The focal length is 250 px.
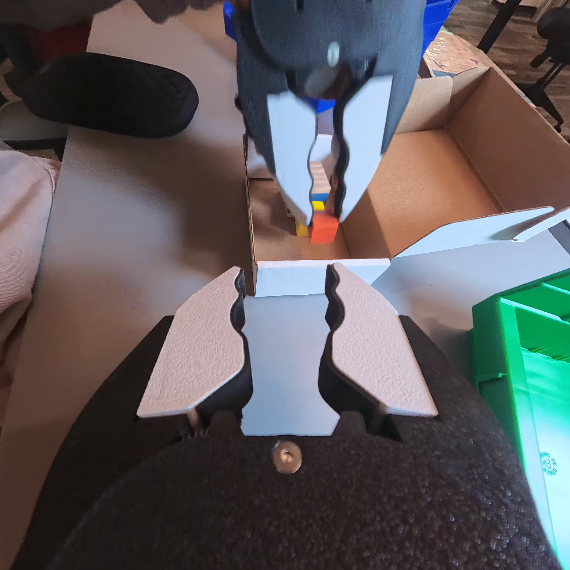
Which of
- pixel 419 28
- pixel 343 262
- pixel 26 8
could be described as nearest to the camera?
pixel 419 28

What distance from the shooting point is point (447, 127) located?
249 mm

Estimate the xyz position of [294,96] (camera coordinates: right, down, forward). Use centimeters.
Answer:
(0.5, -10.1, 13.2)

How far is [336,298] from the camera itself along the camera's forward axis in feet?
0.33

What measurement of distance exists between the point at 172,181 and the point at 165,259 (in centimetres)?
9.9

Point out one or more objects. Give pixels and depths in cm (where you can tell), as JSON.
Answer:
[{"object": "wooden cube", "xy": [321, 178], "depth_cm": 24.1}, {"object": "red cube", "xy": [324, 231], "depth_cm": 19.7}, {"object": "black padded armrest", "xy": [115, 93], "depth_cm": 28.9}, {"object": "yellow cube", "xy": [318, 205]}, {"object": "green bin", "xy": [533, 356], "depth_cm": 22.8}, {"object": "blue bin", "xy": [438, 10], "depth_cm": 36.1}]

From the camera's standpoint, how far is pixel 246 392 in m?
0.08

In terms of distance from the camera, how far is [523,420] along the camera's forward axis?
0.496 ft

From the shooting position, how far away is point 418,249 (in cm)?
18.3

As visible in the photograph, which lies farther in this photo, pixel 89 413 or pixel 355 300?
pixel 355 300

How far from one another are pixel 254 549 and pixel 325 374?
43mm

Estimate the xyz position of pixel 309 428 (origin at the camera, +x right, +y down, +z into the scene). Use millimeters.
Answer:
(18, 104, 180)

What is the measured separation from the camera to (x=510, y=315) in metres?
0.19

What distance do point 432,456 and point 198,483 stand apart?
48 millimetres

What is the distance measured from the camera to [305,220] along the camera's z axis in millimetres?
190

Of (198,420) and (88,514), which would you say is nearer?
(88,514)

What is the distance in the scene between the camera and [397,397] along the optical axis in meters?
0.06

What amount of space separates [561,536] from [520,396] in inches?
4.30
